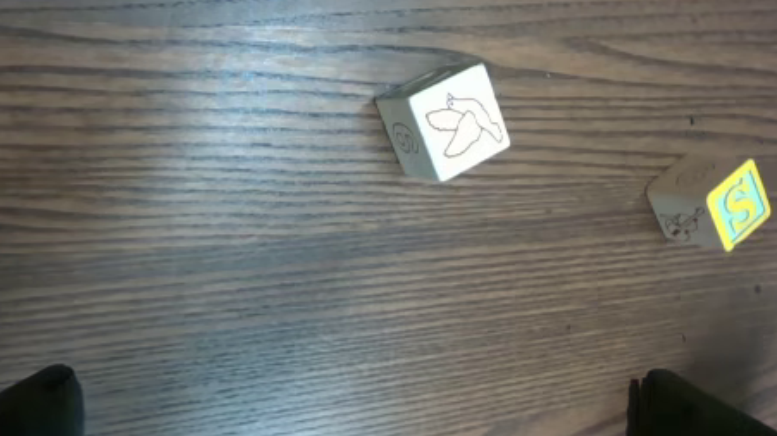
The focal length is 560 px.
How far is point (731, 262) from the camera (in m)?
0.277
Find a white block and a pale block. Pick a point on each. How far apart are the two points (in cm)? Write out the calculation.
White block: at (440, 112), depth ≈ 17.9 cm
Pale block: at (707, 195), depth ≈ 22.3 cm
Gap across the image ≈ 11.7 cm
Depth gap = 22.3 - 17.9 = 4.4 cm
Total distance = sqrt(gap across the image^2 + depth gap^2) = sqrt(11.7^2 + 4.4^2) = 12.5 cm
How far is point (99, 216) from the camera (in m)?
0.179
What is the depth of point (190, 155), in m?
0.185
